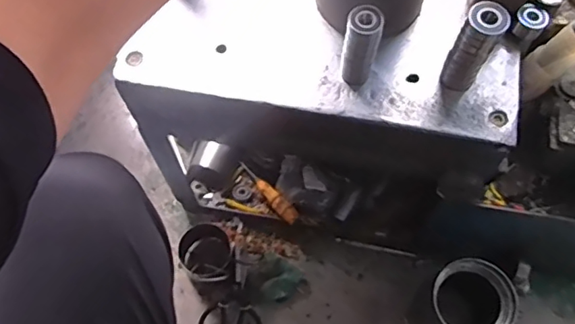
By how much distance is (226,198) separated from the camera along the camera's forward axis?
101.7cm

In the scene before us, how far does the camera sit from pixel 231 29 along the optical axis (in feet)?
2.165

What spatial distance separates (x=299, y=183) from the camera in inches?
36.78

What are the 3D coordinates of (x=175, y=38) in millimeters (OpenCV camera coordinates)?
(-135, -149, 653)

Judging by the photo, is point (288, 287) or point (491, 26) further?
point (288, 287)

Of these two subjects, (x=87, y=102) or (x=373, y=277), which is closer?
(x=373, y=277)

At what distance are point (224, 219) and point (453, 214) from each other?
0.416 metres

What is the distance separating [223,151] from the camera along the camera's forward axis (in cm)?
100.2

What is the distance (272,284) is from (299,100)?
17.36 inches

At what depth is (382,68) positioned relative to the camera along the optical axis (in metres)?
0.632

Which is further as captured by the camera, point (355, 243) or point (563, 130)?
point (355, 243)

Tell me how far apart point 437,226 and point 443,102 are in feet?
1.119

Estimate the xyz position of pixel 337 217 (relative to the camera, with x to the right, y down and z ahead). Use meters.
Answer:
(0.091, 0.101, 0.983)

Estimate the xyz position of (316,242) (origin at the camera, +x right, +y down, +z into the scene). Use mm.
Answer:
(53, 148, 992)

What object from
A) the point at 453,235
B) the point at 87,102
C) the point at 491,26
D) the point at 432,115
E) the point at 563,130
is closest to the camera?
the point at 491,26

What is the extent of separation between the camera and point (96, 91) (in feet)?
3.735

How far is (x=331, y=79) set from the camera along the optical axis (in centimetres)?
62.4

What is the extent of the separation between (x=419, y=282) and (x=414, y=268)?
26 mm

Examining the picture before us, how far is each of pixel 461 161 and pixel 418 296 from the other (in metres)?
0.372

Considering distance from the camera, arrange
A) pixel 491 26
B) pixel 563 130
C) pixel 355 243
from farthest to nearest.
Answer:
pixel 355 243
pixel 563 130
pixel 491 26

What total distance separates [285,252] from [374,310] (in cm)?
18.8

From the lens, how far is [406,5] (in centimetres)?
62.8

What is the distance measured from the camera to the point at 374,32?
53.1cm
